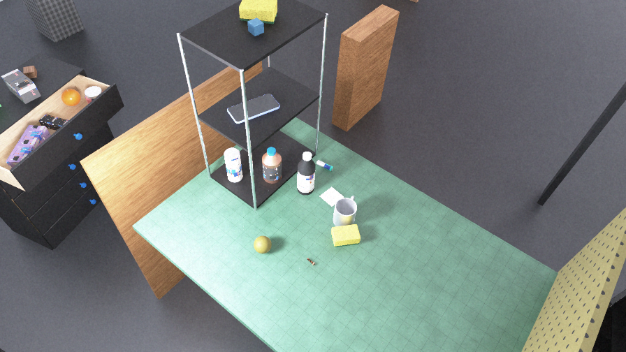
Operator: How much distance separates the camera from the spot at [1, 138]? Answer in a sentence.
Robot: The depth is 1.82 m.
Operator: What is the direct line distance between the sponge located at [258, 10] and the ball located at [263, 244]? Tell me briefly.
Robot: About 0.68 m apart.
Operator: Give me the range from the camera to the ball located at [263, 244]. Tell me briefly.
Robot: Somewhere near 1.36 m.
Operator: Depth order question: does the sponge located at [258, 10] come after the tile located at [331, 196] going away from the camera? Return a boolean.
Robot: False
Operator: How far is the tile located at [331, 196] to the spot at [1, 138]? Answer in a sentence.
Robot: I'd say 1.41 m.
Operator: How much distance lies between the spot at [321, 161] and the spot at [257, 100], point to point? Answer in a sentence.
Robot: I'd say 0.37 m.
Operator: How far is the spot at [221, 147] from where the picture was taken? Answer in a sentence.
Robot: The spot at [221, 147] sits about 1.83 m away.
